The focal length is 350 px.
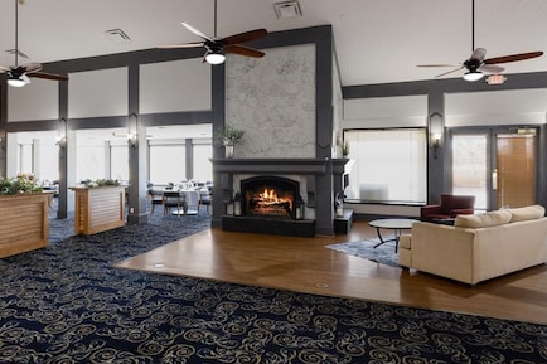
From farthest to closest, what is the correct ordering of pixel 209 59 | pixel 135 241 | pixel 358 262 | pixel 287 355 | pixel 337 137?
1. pixel 337 137
2. pixel 135 241
3. pixel 358 262
4. pixel 209 59
5. pixel 287 355

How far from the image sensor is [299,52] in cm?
717

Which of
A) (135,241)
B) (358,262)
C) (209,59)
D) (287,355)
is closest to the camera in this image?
(287,355)

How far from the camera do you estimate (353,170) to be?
9676mm

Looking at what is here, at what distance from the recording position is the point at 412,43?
7407mm

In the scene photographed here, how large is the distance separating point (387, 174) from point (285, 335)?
7.16 metres

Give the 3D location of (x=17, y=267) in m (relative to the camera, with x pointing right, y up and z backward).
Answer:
(-3.65, -1.22, -4.70)

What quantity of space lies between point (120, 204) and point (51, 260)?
3.04 metres

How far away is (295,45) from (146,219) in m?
5.50

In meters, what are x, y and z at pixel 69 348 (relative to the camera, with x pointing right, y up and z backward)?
(-1.60, -1.30, -2.67)

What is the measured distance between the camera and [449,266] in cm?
458

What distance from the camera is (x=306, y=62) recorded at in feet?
23.4

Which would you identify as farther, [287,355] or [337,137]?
[337,137]

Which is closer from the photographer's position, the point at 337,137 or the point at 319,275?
the point at 319,275

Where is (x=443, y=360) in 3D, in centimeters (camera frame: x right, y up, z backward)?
(122, -131, -280)

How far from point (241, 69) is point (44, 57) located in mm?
5507

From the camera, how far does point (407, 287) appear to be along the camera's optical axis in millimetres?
4369

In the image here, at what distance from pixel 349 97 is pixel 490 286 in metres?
6.15

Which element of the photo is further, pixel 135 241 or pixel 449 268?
pixel 135 241

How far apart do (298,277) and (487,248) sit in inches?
88.8

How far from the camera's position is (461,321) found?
3504 mm

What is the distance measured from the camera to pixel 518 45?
288 inches

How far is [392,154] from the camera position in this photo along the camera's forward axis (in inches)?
369
